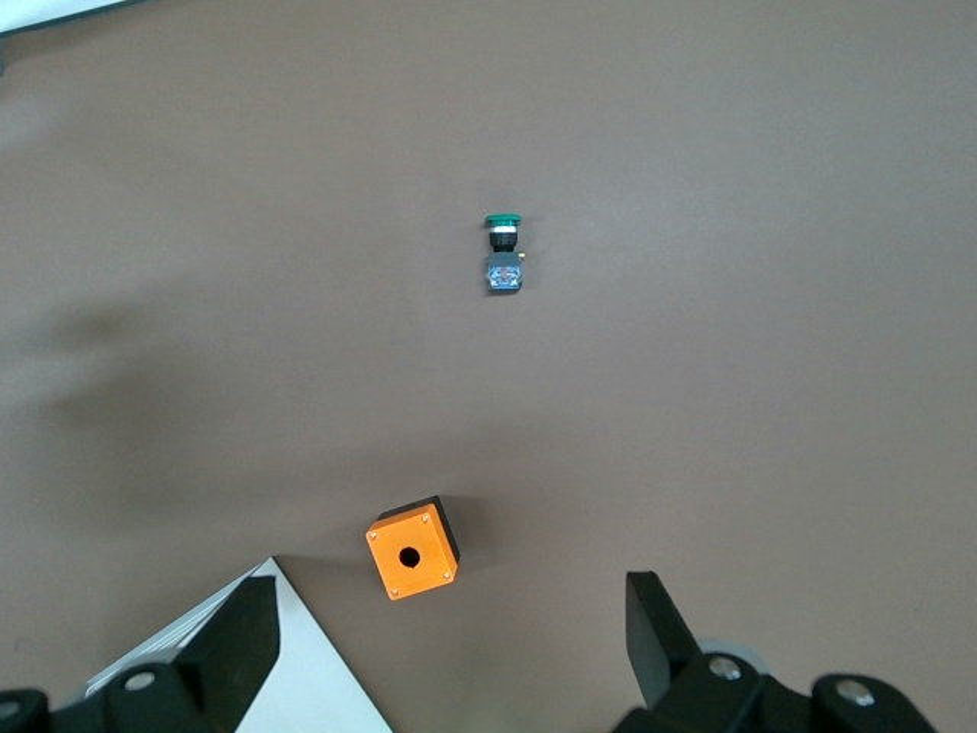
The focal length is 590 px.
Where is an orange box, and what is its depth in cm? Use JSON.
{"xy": [412, 541], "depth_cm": 61.5}
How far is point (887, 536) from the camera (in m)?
0.64
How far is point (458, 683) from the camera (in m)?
0.69
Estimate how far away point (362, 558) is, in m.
0.69
